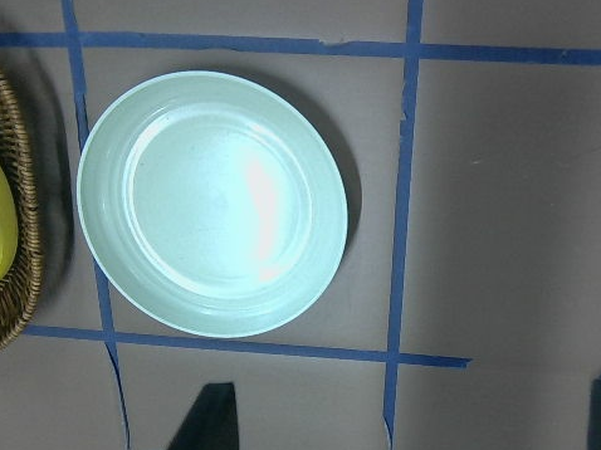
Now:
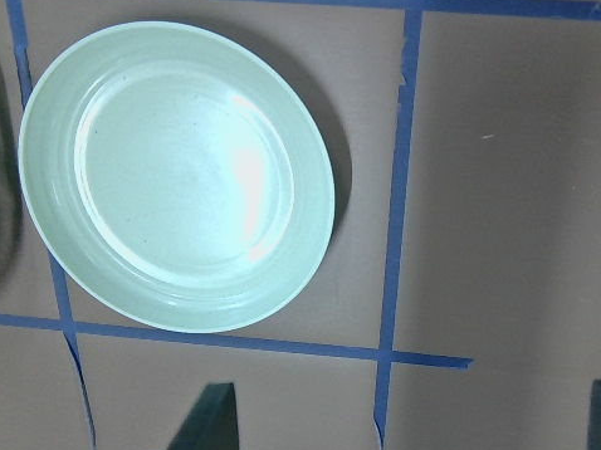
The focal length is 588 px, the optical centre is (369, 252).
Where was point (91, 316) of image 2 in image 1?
[131, 326]
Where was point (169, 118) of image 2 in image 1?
[205, 151]
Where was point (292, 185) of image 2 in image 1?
[310, 206]
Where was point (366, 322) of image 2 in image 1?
[375, 327]
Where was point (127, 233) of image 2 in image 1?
[166, 251]
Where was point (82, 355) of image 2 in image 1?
[121, 362]
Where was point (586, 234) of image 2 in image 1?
[565, 245]
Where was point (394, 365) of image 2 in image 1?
[400, 366]
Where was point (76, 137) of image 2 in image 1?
[125, 169]
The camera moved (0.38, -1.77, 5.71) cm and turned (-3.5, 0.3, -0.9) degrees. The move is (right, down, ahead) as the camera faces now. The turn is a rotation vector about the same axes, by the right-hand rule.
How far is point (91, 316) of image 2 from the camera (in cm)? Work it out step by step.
In image 1: (131, 326)
Lens distortion: small
Without the rotation = (131, 326) rotated by (3.5, -0.3, 0.9) degrees = (128, 286)
Parallax in x = 128 − 91 = 37 px
Pixels from centre = 128 − 369 = -241 px
Depth = (focal length × move right − pixels from centre × move ahead) ÷ parallax = (588 × 0.38 − (-241) × 5.71) ÷ 37 = (223.44 − (-1376.11)) ÷ 37 = 1599.55 ÷ 37 = 43.2 cm
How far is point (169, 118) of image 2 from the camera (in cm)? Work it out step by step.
In image 1: (205, 151)
Lens distortion: small
Without the rotation = (205, 151) rotated by (3.5, -0.3, 0.9) degrees = (201, 111)
Parallax in x = 201 − 169 = 32 px
Pixels from centre = 201 − 369 = -168 px
Depth = (focal length × move right − pixels from centre × move ahead) ÷ parallax = (588 × 0.38 − (-168) × 5.71) ÷ 32 = (223.44 − (-959.28)) ÷ 32 = 1182.72 ÷ 32 = 37.0 cm
